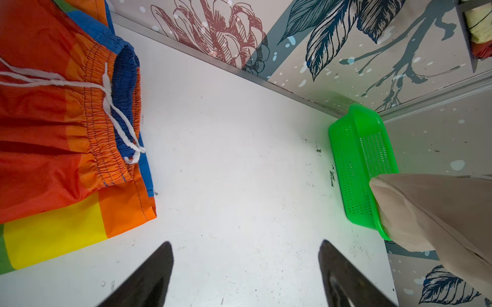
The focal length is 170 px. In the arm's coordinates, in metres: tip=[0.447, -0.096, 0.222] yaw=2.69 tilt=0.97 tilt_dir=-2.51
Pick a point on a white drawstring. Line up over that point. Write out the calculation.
White drawstring: pixel (57, 80)
Spot straight below the gripper: (163, 230)
Offset right in the image ≈ -0.140 m
Offset up in the image ≈ 0.147 m
Image right, in the arm's axes = (cos(yaw), sin(yaw)) = (cos(2.69), sin(2.69)) = (-0.900, 0.436)
Image up, in the arm's axes = (-sin(yaw), cos(yaw)) = (-0.436, -0.900)
Move = offset right * image right + offset up * image up = -0.140 * (-0.900, 0.436) + 0.147 * (-0.436, -0.900) = (0.062, -0.193) m
New position = tip + move = (0.447, -0.096) + (0.062, -0.193) = (0.509, -0.289) m
Length of the move = sqrt(0.062^2 + (-0.193)^2) = 0.203 m
Already lined up (within 0.02 m)? 0.203 >= 0.02, so no
